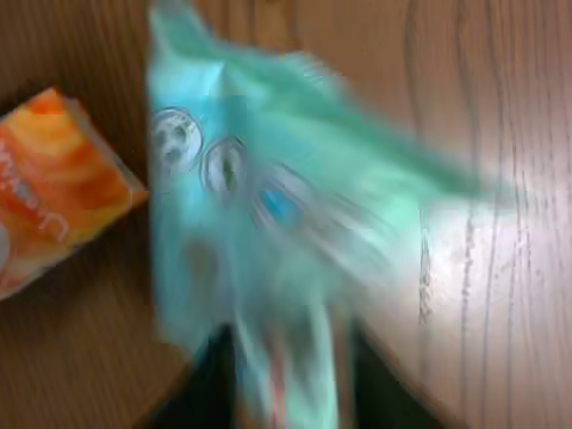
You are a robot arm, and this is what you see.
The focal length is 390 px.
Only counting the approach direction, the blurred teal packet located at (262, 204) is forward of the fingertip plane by 9 cm.
